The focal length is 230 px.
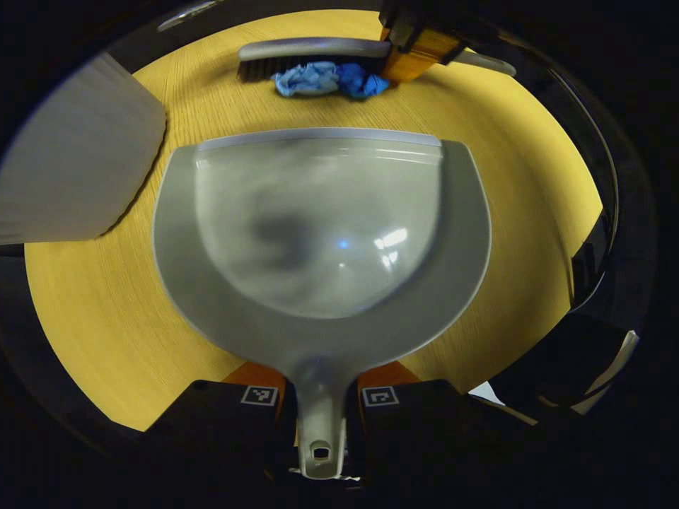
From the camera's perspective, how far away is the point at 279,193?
0.437ft

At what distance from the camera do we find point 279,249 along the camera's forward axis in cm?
13.5

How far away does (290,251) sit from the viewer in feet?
0.445

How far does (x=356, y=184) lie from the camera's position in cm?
13.7

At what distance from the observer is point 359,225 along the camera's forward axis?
140 mm

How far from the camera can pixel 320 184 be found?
5.30 inches

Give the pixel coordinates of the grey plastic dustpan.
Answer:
(321,240)

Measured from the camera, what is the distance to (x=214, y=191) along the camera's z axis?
0.127 m
